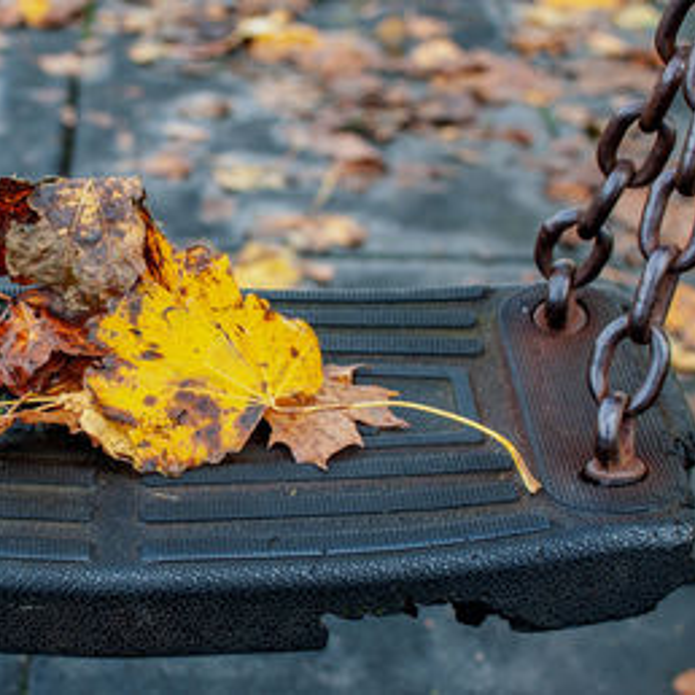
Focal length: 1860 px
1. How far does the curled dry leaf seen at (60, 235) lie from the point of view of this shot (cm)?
69.6
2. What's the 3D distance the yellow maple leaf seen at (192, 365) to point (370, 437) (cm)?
7.6
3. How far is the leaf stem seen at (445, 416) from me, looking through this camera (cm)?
72.7
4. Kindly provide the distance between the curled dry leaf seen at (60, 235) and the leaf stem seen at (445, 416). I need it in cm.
16.8
